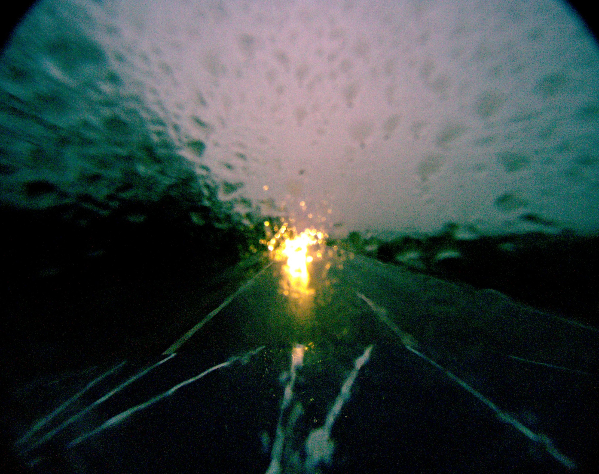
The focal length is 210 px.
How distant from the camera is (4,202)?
24.7 ft

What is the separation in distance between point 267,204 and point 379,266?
5085cm

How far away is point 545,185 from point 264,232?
141 feet

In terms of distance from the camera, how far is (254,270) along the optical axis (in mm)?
12162

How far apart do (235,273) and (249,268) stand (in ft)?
3.64

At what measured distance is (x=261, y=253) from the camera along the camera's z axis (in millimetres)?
26027

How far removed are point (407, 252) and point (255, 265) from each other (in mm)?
19756

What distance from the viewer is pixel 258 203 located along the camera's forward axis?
57485 millimetres

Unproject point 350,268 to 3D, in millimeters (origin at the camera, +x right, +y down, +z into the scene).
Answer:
(2570, 1520, 10843)

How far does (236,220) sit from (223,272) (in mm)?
24937

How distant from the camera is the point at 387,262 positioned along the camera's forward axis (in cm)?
1434

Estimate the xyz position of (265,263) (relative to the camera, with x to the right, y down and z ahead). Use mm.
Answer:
(-2578, 1733, 15264)

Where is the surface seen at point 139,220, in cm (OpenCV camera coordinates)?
(-838, -98, 1093)

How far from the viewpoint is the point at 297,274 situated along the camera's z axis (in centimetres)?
967

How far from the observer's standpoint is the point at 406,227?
2.32 meters

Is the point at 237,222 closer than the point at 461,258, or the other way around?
the point at 461,258

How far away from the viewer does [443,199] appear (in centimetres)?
220

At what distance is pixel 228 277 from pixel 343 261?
25.0ft

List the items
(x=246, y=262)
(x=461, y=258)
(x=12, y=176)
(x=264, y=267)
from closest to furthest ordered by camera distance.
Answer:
(x=12, y=176)
(x=264, y=267)
(x=246, y=262)
(x=461, y=258)

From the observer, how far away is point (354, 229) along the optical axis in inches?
111

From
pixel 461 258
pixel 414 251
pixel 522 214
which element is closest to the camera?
pixel 522 214

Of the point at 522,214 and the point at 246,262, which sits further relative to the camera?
the point at 246,262

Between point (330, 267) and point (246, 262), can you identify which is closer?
point (330, 267)
